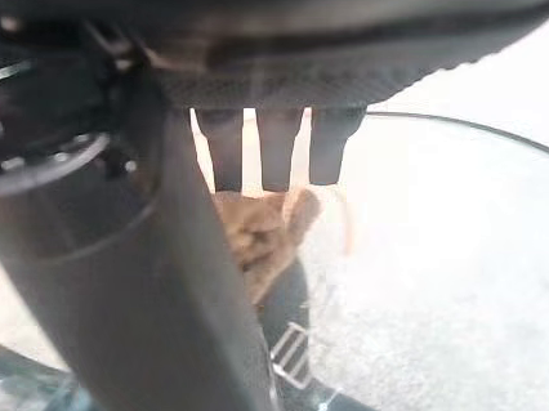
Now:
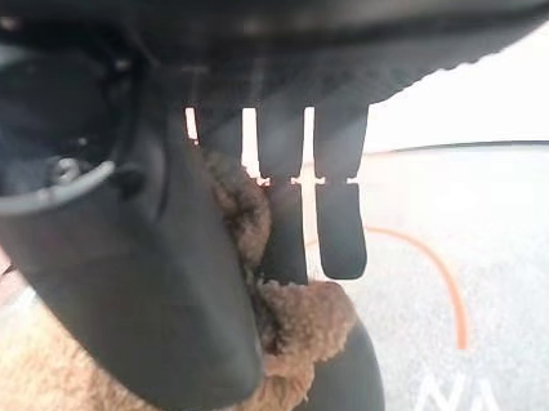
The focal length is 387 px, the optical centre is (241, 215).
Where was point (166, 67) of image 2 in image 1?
on the gripper
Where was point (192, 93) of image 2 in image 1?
on the gripper
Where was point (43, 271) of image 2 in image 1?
on the gripper
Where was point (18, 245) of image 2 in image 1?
on the gripper
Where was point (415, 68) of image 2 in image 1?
on the gripper
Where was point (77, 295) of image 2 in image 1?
on the gripper
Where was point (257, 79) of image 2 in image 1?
on the gripper
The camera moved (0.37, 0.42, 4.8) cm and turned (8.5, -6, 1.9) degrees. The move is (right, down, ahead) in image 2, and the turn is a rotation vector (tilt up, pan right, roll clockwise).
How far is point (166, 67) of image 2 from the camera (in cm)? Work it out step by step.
Match in image 1: it moves with the camera, so can't triangulate
Estimated depth ≈ 6.1 cm
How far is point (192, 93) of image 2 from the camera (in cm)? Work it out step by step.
Match in image 1: it moves with the camera, so can't triangulate
Estimated depth ≈ 7.0 cm
